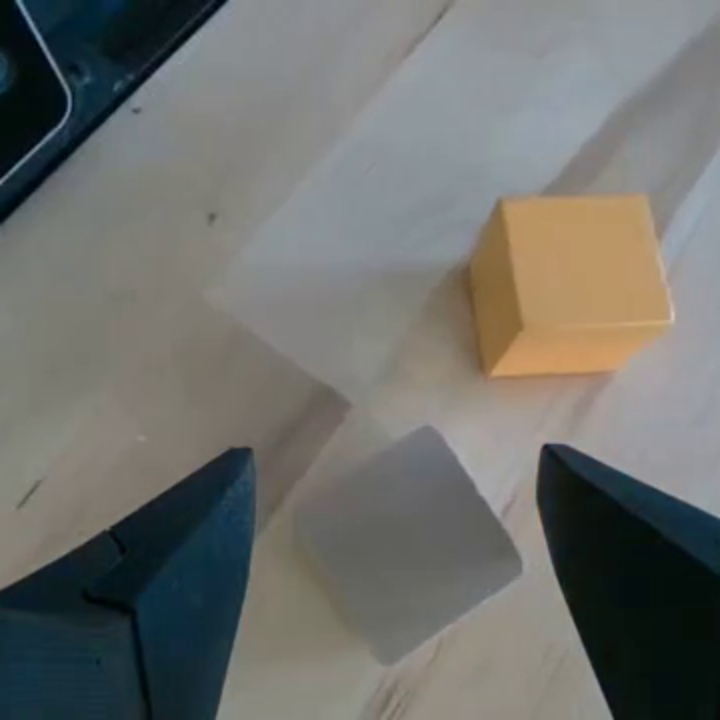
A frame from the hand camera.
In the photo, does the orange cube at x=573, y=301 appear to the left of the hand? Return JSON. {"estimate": false}
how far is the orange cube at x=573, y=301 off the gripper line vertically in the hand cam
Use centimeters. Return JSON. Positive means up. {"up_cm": 2.3}
